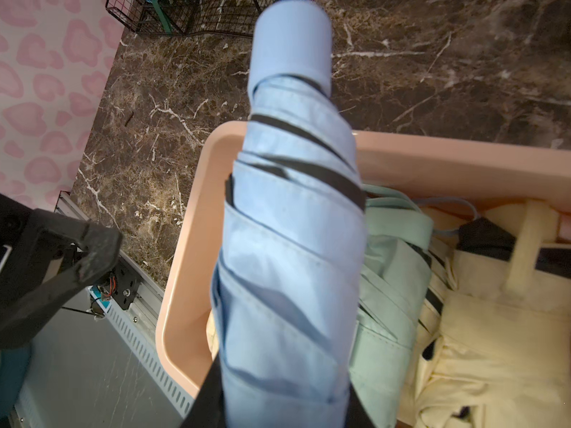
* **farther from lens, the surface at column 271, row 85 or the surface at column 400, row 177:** The surface at column 400, row 177
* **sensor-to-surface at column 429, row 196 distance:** 8.6 inches
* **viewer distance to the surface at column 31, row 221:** 4.9 inches
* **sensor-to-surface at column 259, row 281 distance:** 2.5 inches
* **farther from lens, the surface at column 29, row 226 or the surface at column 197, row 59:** The surface at column 197, row 59
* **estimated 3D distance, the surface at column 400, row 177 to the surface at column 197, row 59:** 17.1 inches
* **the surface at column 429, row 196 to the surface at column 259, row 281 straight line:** 8.0 inches
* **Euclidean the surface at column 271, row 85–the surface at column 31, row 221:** 6.2 inches
